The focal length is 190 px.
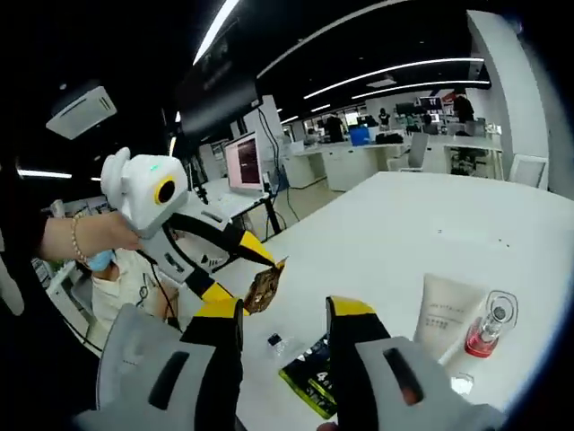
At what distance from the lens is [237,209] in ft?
2.17

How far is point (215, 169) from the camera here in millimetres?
5129

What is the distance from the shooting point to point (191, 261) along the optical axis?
16.9 cm

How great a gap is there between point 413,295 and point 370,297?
87mm

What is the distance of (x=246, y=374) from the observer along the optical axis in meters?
0.23

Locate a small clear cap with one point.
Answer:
(462,384)

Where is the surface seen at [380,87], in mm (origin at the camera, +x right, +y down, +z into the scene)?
(2842, -3799, 4108)

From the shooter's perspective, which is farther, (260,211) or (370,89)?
(370,89)

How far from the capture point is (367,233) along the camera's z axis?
0.52m

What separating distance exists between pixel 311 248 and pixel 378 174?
76.2cm

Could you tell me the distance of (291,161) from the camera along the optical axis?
3.65m

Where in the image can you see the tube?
[443, 314]

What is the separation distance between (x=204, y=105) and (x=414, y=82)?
233.29 inches

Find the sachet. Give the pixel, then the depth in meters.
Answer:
(264, 287), 0.174 meters

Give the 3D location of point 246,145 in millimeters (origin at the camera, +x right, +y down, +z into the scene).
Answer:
(-149, -278, 695)

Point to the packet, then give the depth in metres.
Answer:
(309, 373), 0.208 metres

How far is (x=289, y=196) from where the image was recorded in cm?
366.6

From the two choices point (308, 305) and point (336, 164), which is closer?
point (308, 305)

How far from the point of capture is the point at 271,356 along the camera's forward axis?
255 millimetres

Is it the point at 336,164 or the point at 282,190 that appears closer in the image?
the point at 336,164

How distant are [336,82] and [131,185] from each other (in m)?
5.34
